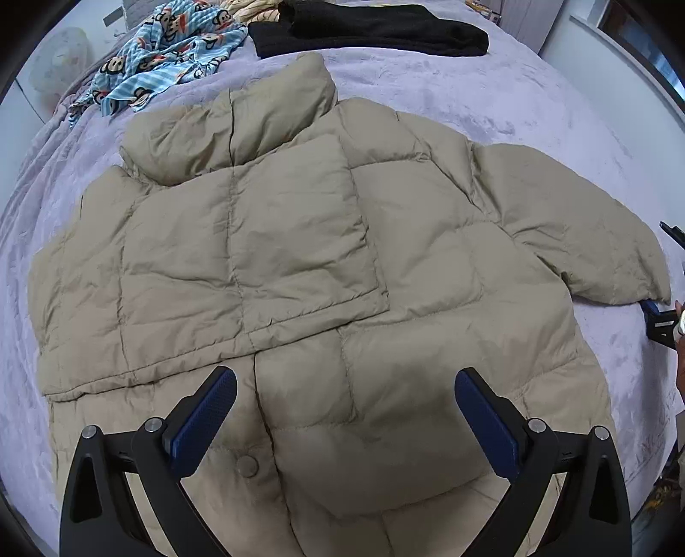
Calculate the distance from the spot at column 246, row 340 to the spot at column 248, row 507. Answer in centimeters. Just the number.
11.3
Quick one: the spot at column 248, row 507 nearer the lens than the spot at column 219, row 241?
yes
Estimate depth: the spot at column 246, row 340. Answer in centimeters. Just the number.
16.2
